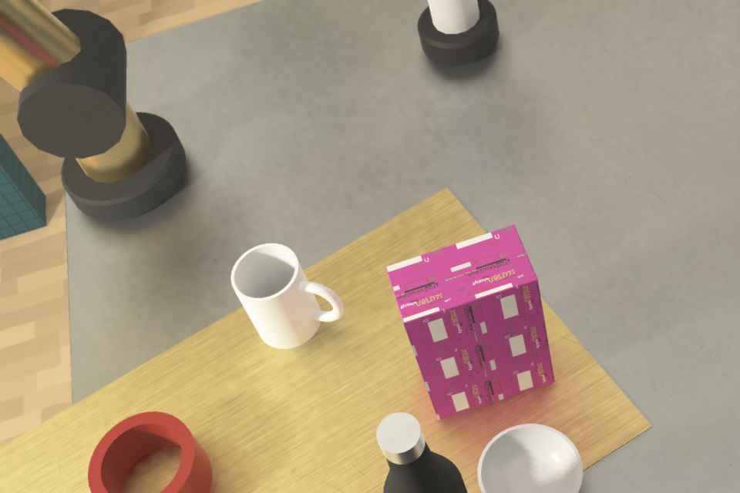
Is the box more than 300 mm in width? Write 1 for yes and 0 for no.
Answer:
0
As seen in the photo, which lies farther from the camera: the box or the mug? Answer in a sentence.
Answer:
Of the box and the mug, the one sitting further away is the mug.
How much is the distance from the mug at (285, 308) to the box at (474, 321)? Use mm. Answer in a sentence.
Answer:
In the real scene, the mug at (285, 308) and the box at (474, 321) are separated by 215 mm, point to point.
